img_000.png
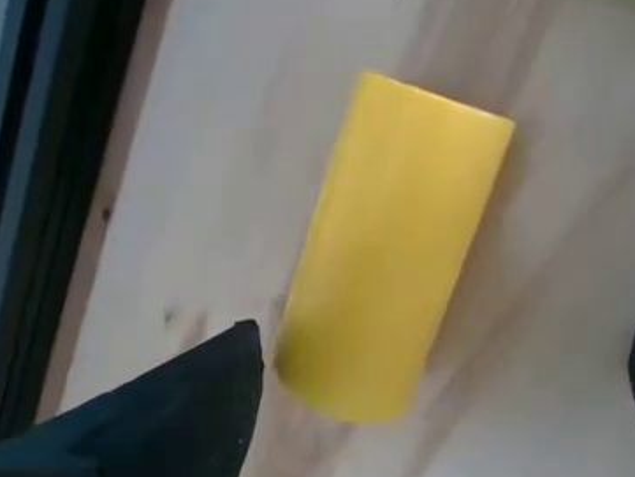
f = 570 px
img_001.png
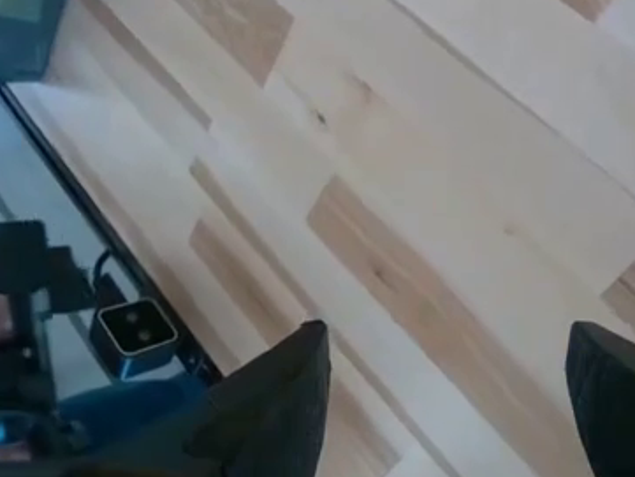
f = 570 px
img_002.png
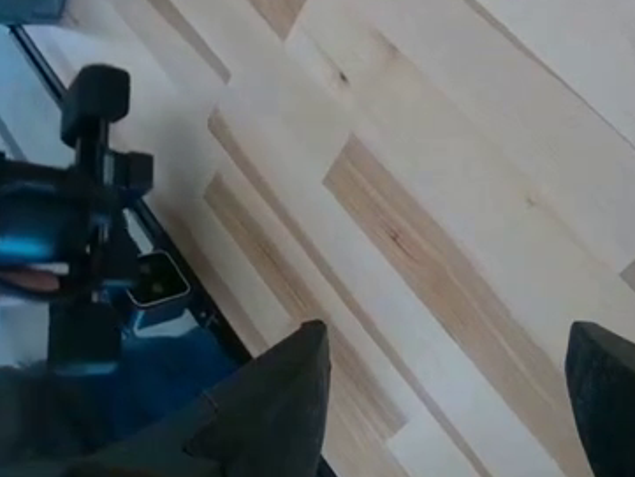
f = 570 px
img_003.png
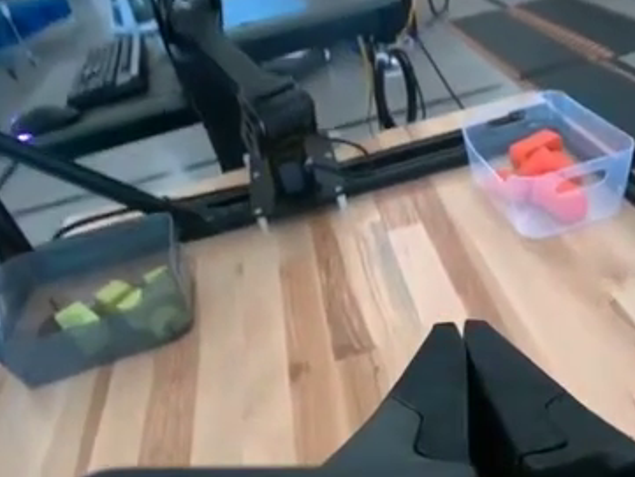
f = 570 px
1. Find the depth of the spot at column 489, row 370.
around 3.2 inches
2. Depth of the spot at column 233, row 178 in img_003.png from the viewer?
around 35.5 inches
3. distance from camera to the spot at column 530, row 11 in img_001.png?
around 9.7 inches
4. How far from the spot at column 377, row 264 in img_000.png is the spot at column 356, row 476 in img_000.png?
around 2.7 inches
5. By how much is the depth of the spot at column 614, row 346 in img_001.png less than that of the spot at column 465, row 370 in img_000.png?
1.3 inches
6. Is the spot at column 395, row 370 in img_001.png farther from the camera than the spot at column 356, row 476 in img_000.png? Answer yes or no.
yes
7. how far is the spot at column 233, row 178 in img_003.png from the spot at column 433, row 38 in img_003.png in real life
around 143.9 inches
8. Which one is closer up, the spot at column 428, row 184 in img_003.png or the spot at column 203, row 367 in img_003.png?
the spot at column 203, row 367 in img_003.png
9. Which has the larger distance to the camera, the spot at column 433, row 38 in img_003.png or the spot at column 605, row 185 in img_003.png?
the spot at column 433, row 38 in img_003.png
